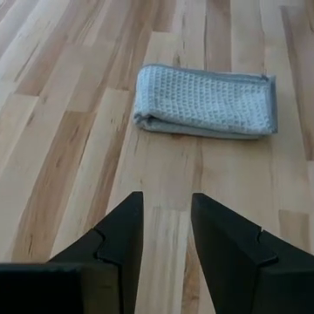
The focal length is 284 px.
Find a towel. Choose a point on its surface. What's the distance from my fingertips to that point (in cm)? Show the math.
Where the fingertips would meet: pixel (167, 209), depth: about 11.0 cm
Towel: pixel (206, 99), depth: about 40.9 cm
Forward = object depth - fingertip depth = 40.9 - 11.0 = 29.9 cm
Right of the fingertips: about 8.5 cm
Down from the fingertips: about -10.6 cm
Distance = sqrt(forward^2 + right^2 + down^2) = sqrt(29.9^2 + 8.5^2 + (-10.6)^2) = 32.8 cm
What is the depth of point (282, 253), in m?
0.062
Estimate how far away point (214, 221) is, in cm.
7.9
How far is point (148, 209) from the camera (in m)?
0.332
